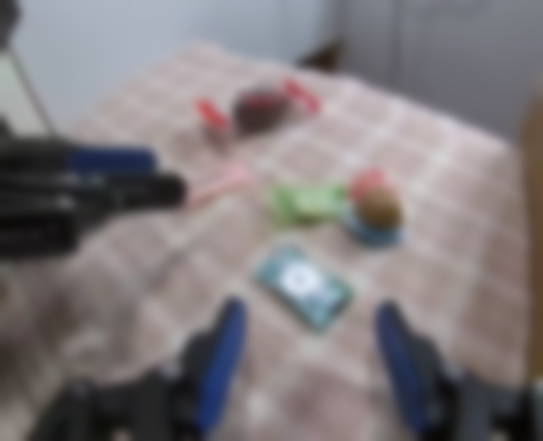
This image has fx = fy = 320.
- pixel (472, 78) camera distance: 49.0 cm
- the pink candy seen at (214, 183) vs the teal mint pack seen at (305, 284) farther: the pink candy
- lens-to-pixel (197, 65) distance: 33.1 cm
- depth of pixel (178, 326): 15.1 cm
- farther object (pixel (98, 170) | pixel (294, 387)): pixel (98, 170)
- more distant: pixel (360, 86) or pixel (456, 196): pixel (360, 86)
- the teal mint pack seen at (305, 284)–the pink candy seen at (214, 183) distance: 9.3 cm
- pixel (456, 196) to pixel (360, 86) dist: 14.1 cm
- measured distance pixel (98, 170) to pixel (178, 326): 9.7 cm
